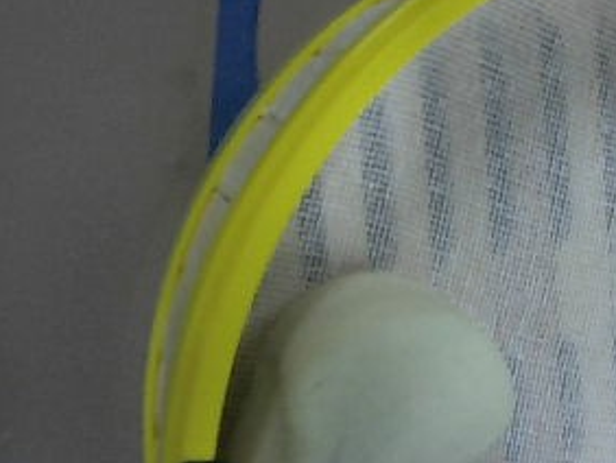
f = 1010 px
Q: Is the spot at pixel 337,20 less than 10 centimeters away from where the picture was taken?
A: No
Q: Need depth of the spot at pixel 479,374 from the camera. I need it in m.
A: About 0.216 meters.
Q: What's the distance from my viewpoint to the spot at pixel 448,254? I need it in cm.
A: It's about 22.2 centimeters away.
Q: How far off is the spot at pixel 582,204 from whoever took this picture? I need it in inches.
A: About 8.9 inches from the camera.
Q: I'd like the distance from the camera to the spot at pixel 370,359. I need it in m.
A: About 0.208 meters.
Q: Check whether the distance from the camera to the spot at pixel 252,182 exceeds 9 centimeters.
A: Yes
